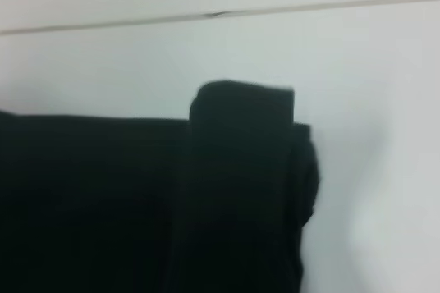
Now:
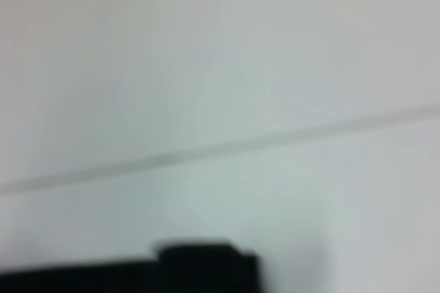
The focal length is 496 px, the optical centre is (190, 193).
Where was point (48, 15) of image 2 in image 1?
out of view
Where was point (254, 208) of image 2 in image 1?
[286, 74]
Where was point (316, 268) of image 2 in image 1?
[349, 142]
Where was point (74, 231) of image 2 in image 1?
[78, 84]
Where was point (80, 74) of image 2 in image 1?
out of view
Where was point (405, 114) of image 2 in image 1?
out of view
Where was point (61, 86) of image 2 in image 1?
out of view
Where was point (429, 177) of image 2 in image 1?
out of view
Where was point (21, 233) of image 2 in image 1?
[17, 81]
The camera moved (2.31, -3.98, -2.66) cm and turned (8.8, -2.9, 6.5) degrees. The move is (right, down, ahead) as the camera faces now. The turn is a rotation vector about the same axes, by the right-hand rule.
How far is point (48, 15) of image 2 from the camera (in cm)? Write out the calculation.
Match in image 1: out of view, so can't triangulate
Estimated depth: about 48.7 cm
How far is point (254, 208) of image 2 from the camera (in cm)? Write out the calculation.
Match in image 1: (286, 74)
Lens distortion: small
Corrected for the turn = (286, 74) rotated by (-8.8, 2.9, -6.5) degrees = (300, 140)
Shift in y = 140 - 208 = -68 px
Pixels from centre = 140 - 193 = -53 px
Depth = (focal length * move down - pixels from centre * move ahead) / shift = (496 * (-3.98) - (-53) * (-2.66)) / (-68) = (-1974.08 - 140.98) / (-68) = -2115.06 / (-68) = 31.1 cm
